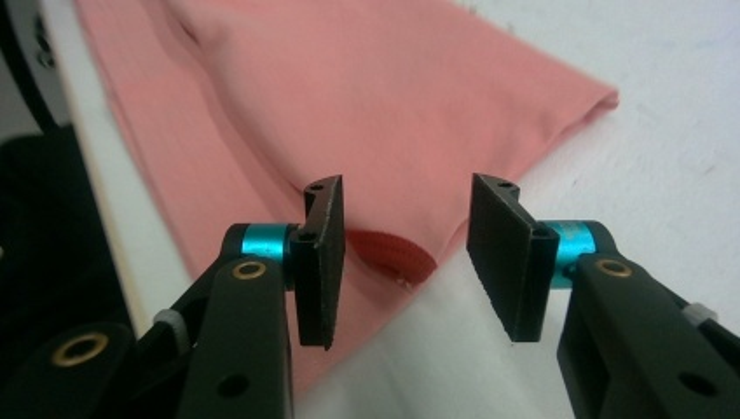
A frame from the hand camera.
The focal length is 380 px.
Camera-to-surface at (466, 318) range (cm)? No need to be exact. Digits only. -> 12
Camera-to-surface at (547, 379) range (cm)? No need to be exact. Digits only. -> 11
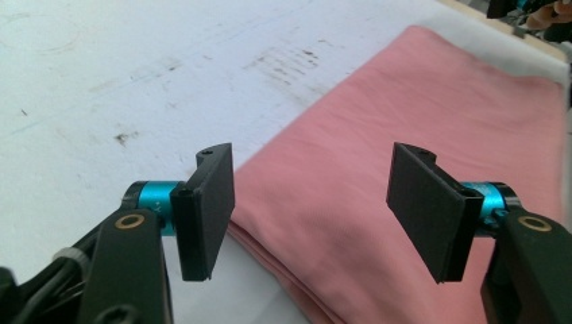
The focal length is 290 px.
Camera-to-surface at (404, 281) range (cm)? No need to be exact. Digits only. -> 16
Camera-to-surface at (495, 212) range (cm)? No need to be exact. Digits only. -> 7
